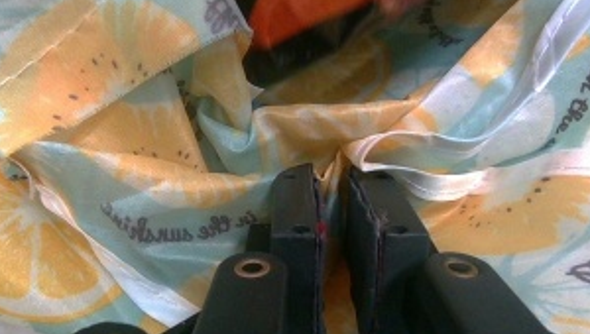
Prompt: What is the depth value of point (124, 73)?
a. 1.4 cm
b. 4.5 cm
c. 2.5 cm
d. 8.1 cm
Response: d.

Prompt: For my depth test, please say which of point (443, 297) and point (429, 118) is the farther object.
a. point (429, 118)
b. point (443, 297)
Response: a.

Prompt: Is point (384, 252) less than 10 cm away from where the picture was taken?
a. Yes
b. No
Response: a.

